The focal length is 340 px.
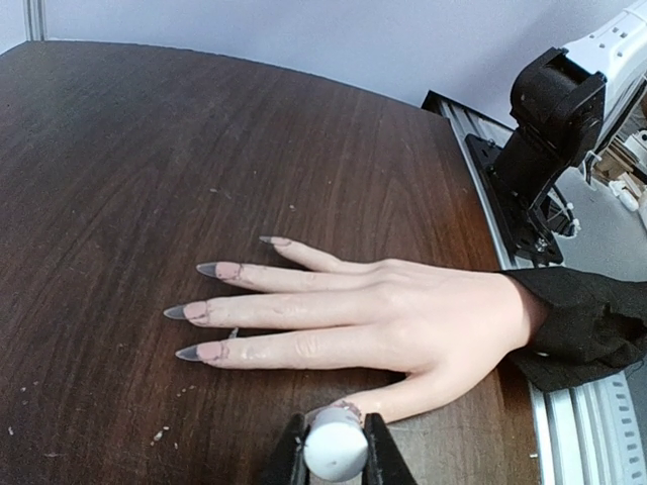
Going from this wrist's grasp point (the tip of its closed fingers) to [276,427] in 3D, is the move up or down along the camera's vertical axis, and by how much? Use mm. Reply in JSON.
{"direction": "down", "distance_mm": 25}

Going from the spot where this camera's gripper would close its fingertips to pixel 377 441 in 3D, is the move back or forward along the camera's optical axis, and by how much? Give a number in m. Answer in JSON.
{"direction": "back", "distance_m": 0.021}

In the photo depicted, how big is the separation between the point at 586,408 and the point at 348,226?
0.221m

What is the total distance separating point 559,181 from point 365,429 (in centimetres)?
48.9

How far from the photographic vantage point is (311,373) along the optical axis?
6.26 inches

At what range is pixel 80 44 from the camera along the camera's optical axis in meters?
0.341

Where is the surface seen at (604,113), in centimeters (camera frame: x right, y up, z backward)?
(24.2, 12.5, -22.0)

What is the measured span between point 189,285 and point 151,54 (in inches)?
14.43

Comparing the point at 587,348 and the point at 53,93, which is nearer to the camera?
the point at 587,348

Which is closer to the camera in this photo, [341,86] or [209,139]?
[209,139]

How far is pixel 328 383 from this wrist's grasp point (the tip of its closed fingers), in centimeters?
6.5

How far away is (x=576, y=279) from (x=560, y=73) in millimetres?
185

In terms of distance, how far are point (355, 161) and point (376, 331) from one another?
0.181 metres

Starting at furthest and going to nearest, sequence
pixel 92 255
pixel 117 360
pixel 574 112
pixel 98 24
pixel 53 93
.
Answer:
pixel 98 24 > pixel 53 93 > pixel 574 112 > pixel 92 255 > pixel 117 360

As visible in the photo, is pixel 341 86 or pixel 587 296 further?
pixel 341 86

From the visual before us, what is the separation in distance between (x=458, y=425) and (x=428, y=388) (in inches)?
1.55

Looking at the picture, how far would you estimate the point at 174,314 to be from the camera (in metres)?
0.140

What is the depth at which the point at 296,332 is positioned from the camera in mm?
144

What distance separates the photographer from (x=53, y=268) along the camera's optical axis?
147 millimetres

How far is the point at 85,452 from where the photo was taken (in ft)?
0.332

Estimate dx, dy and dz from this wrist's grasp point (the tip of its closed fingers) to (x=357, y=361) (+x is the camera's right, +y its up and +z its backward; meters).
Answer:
(0.010, 0.005, -0.052)

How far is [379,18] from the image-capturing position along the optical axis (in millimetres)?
382

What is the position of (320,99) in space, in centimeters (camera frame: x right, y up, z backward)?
(-1.3, 17.2, -35.5)

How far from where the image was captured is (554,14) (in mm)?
334

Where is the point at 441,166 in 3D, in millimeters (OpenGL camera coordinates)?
(111, 89, -329)

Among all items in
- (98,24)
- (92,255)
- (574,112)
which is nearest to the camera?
(92,255)

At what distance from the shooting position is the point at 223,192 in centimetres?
22.1
